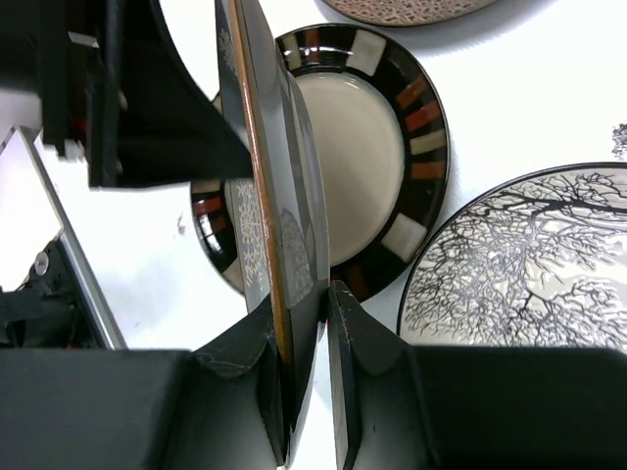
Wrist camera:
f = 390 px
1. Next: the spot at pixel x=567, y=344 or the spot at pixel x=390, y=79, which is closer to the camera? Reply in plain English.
Looking at the spot at pixel x=567, y=344 and the spot at pixel x=390, y=79, the camera sits closer to the spot at pixel x=567, y=344.
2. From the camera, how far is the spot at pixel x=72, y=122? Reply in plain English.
The depth of the spot at pixel x=72, y=122 is 15.8 cm.
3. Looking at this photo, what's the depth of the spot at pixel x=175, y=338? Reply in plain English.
The spot at pixel x=175, y=338 lies at roughly 37.7 cm from the camera.
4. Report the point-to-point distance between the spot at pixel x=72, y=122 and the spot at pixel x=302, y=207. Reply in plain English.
The spot at pixel x=72, y=122 and the spot at pixel x=302, y=207 sit about 10.6 cm from each other.
